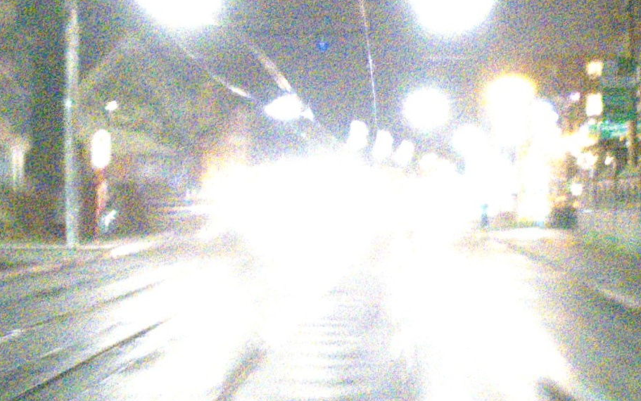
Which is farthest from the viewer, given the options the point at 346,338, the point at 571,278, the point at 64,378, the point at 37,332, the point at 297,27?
the point at 297,27

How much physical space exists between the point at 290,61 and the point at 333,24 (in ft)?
5.74

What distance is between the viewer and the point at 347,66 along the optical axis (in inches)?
1395

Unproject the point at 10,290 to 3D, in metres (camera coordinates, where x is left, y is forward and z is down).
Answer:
(5.62, 21.23, 1.57)

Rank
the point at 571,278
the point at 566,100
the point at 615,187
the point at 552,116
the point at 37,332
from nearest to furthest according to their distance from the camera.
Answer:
the point at 37,332 → the point at 571,278 → the point at 615,187 → the point at 566,100 → the point at 552,116

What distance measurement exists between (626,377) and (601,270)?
1554 cm

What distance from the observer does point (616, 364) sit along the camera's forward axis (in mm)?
11289

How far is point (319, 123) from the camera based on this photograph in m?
35.5

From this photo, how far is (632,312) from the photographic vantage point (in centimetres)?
1792

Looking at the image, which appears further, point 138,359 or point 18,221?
point 18,221

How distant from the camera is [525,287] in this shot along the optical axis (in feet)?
69.9

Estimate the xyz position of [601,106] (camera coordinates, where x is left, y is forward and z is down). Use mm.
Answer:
(-8035, 32022, -2575)

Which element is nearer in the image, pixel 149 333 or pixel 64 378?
pixel 64 378

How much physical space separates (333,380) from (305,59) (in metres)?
26.0

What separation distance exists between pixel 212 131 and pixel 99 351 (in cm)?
4674

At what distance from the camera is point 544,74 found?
5860 cm

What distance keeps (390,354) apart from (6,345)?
425 centimetres

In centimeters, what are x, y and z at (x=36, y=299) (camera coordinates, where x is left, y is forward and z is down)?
(459, 1897, 154)

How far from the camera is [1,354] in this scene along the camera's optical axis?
12.0 m

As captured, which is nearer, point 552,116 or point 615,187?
point 615,187

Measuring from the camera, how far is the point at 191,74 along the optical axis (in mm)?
55534

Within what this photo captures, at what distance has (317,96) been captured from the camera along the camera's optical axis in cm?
3567

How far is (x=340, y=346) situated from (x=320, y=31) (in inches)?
937
